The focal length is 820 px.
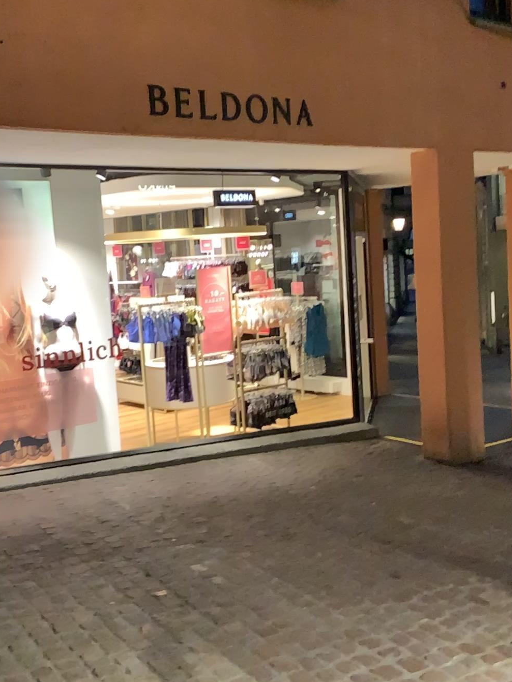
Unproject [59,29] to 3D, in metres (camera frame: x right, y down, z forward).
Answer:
(-1.06, -1.69, 4.40)

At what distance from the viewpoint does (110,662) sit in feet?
10.4

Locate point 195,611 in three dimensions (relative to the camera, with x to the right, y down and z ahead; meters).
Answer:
(-0.27, 1.20, 3.68)

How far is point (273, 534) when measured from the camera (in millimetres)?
4771

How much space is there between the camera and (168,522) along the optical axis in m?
4.93

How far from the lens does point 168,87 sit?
4866mm

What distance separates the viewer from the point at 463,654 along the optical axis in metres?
3.35

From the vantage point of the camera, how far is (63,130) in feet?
14.6

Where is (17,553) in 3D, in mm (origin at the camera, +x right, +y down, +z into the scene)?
(-1240, 1104, 4305)

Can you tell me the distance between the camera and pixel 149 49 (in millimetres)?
4776

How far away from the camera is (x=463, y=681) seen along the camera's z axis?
3131 mm

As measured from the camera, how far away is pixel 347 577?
415 cm
